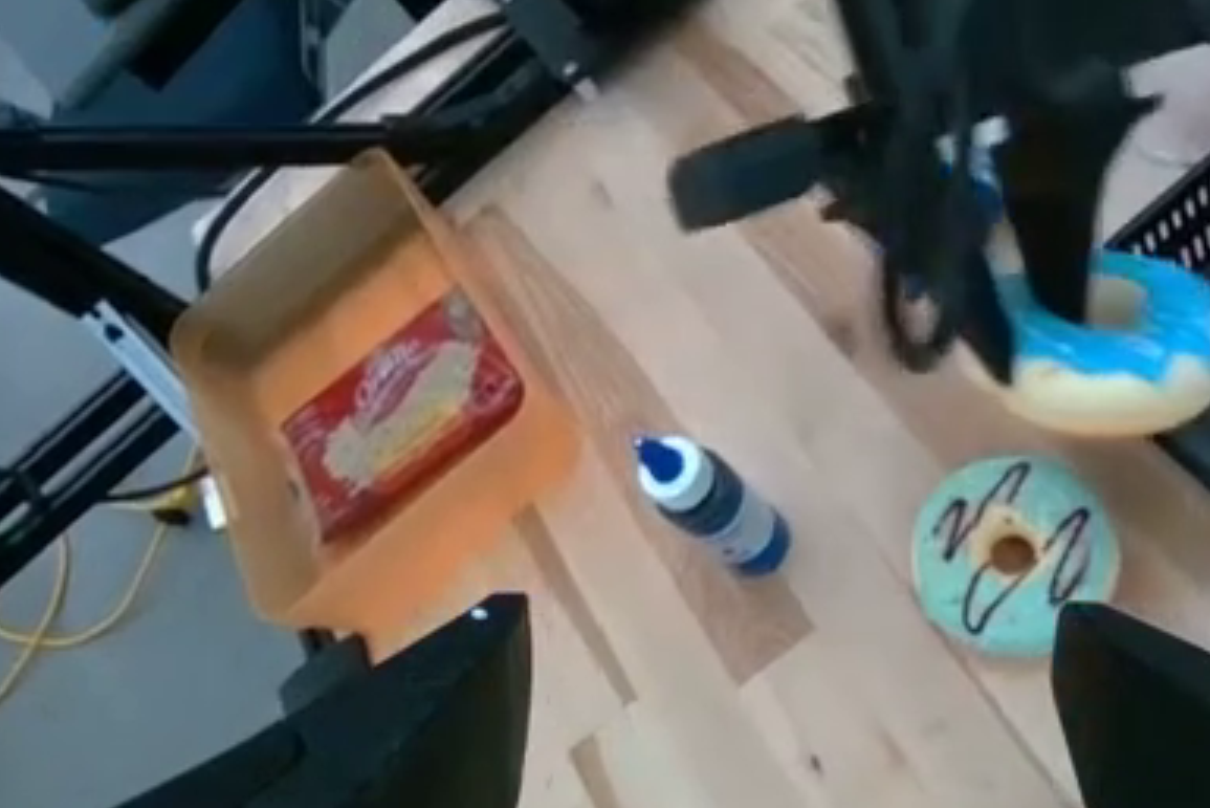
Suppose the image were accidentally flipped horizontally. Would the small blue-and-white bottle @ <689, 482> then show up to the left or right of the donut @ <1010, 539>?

Right.

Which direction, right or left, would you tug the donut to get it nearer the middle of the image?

Left.

